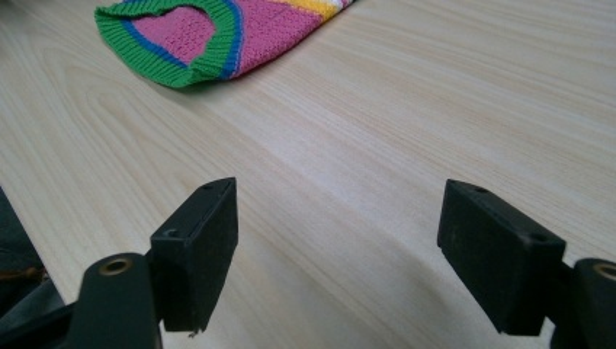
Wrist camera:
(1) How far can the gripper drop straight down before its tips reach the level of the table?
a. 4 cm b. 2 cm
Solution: b
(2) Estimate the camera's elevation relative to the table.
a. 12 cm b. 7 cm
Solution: a
